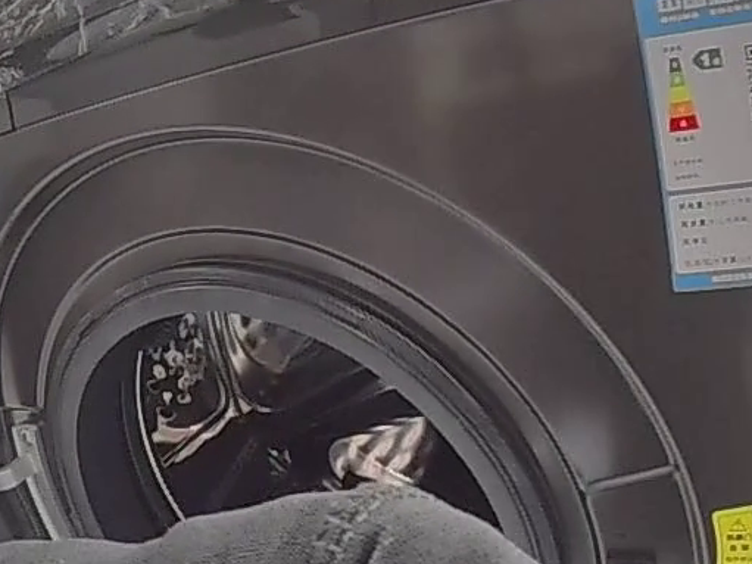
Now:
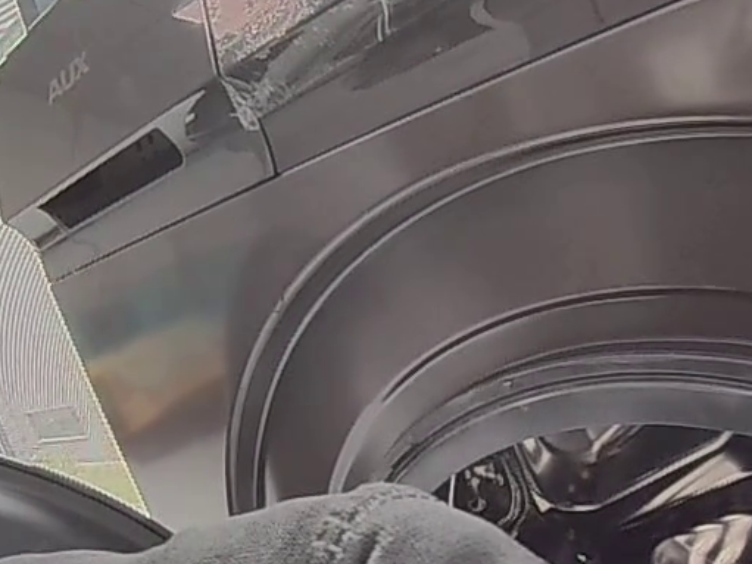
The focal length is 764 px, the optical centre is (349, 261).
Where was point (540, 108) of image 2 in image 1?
[166, 113]
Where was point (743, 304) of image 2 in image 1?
[274, 244]
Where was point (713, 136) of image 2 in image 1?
[255, 144]
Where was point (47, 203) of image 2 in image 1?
out of view
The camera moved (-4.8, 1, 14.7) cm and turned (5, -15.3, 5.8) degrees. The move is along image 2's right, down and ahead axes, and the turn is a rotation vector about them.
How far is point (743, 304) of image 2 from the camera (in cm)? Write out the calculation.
Match in image 1: (274, 244)
Lens distortion: too large to triangulate
Estimated depth ≈ 19.3 cm
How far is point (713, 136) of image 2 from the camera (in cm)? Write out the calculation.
Match in image 1: (255, 144)
Lens distortion: too large to triangulate
Estimated depth ≈ 18.0 cm
